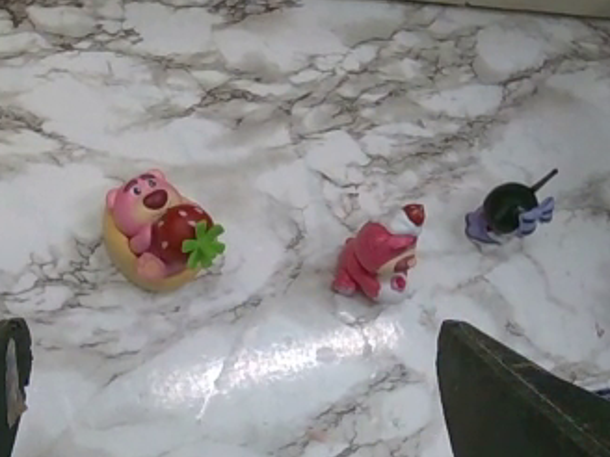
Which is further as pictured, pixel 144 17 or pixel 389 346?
pixel 144 17

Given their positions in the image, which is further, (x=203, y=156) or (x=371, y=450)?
(x=203, y=156)

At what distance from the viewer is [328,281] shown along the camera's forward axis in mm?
432

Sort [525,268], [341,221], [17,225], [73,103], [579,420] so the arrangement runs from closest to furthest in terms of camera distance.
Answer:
[579,420], [17,225], [73,103], [341,221], [525,268]

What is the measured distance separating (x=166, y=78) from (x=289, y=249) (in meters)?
0.131

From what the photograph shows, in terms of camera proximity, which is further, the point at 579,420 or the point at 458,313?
the point at 458,313

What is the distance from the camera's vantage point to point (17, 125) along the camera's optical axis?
0.399 metres

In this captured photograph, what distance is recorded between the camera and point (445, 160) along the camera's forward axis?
504 mm

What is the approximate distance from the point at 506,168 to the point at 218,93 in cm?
21.1

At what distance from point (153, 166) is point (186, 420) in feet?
0.483

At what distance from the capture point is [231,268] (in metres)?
0.412

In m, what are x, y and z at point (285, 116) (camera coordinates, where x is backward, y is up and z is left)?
(-0.470, 0.072, 0.013)

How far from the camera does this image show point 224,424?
37.4 centimetres

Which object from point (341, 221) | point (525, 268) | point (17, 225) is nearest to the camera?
point (17, 225)

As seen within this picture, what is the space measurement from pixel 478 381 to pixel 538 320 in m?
0.379

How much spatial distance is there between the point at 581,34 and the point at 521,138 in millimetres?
140

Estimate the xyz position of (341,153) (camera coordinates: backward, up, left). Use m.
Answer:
(-0.474, 0.048, -0.023)

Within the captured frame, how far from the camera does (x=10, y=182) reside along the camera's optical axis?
1.257 ft

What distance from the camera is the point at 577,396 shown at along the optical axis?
0.335 feet

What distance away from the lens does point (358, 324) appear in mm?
428

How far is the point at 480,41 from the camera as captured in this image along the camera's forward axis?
1.863 ft

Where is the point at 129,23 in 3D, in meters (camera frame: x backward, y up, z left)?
(-0.454, 0.129, 0.111)

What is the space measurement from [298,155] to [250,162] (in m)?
0.034
